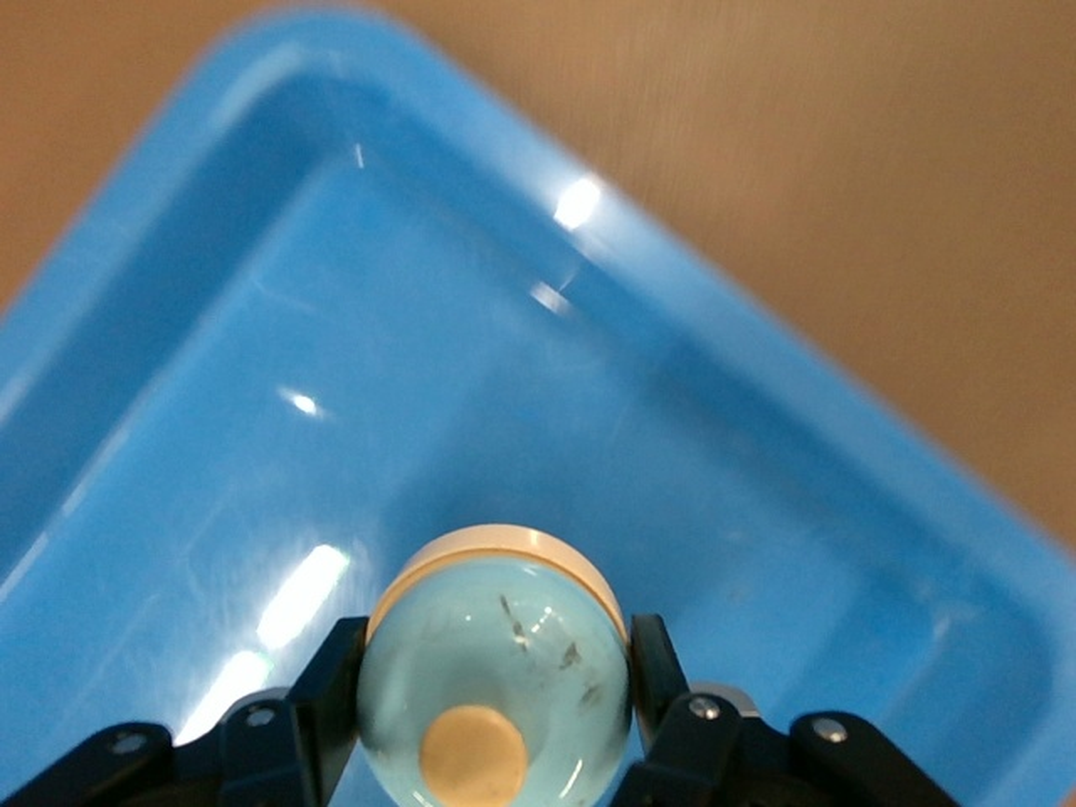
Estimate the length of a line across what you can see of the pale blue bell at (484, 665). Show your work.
True span ≈ 5.5 cm
Edges: (362, 665), (629, 665)
Apparent span = 629 - 362 = 267 px
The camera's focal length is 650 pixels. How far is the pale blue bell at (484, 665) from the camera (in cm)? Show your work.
Depth = focal length × true span / apparent span = 650 × 5.5 / 267 = 13.4 cm
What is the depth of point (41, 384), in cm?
15.3
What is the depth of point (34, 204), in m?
0.181
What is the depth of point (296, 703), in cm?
11.6
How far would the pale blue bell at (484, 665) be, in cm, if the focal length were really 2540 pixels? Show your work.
Depth = focal length × true span / apparent span = 2540 × 5.5 / 267 = 52.3 cm
